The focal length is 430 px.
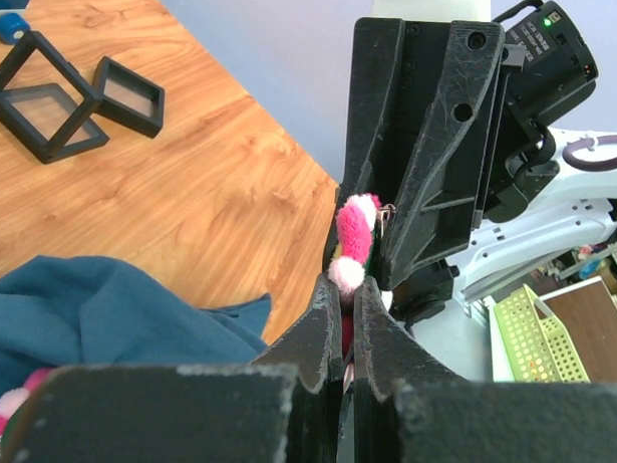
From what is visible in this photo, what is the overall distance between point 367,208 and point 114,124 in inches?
16.00

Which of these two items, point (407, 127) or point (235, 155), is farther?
point (235, 155)

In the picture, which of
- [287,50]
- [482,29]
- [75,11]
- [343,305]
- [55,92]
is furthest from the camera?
[287,50]

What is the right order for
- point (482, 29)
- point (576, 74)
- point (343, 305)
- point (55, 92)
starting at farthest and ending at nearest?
point (55, 92) → point (576, 74) → point (482, 29) → point (343, 305)

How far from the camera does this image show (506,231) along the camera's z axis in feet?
1.509

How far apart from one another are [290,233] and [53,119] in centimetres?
27.9

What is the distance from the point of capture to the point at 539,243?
0.452m

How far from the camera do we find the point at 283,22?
2.252ft

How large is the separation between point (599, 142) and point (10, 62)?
0.492 meters

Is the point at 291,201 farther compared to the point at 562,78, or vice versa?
the point at 291,201

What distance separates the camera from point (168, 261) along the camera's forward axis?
0.417 m

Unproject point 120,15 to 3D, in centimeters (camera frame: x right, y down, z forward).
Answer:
(-23.9, -27.7, 58.2)

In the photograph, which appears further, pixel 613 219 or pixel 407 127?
pixel 613 219

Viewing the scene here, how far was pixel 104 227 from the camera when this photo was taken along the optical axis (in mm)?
393

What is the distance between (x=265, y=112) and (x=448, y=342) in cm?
48.1

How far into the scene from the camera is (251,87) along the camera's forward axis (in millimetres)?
753

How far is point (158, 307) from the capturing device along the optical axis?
0.264 metres

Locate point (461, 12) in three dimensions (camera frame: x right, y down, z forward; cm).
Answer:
(7.1, -10.1, 19.3)

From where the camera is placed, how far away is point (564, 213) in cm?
44.8

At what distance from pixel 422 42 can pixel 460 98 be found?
39mm

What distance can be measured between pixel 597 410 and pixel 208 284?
421 mm

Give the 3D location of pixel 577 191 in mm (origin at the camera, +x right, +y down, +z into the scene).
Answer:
(254, -38, 384)

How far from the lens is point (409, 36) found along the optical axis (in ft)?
0.635
